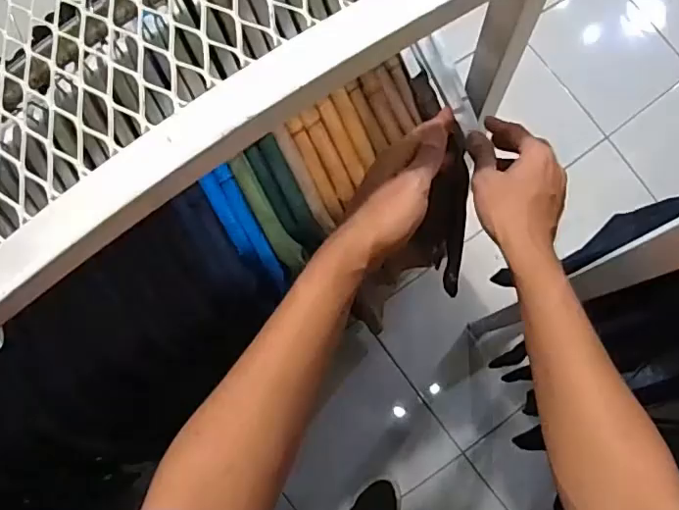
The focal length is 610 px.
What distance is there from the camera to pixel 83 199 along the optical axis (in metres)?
0.351

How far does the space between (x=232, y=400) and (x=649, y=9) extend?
5307mm

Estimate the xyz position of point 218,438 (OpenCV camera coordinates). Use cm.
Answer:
(-8.0, 11.8, 37.5)

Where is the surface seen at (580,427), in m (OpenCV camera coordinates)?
(0.160, 0.118, 0.373)

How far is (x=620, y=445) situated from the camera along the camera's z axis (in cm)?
35.0

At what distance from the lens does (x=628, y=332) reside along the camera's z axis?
22.91 inches

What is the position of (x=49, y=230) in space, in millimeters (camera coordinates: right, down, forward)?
(-182, -13, 348)

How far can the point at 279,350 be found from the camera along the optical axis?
404mm

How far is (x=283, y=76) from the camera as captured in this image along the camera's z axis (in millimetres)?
353

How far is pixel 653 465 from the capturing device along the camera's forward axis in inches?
13.37

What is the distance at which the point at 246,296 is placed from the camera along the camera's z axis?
23.63 inches

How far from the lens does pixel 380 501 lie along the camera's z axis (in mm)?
1286

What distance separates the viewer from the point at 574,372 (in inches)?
15.43

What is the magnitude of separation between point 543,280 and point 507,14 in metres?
0.236

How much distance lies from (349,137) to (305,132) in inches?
1.73

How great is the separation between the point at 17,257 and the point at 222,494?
0.198m
